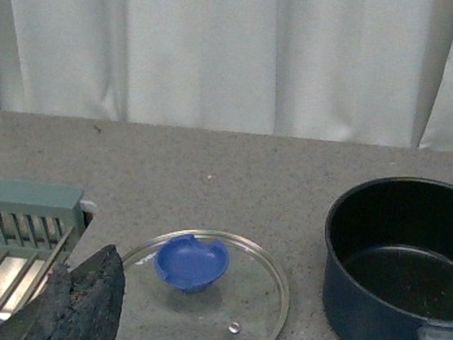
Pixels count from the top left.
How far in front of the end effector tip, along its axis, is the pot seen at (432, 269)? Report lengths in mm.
309
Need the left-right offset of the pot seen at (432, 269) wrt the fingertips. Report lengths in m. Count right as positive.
0.13
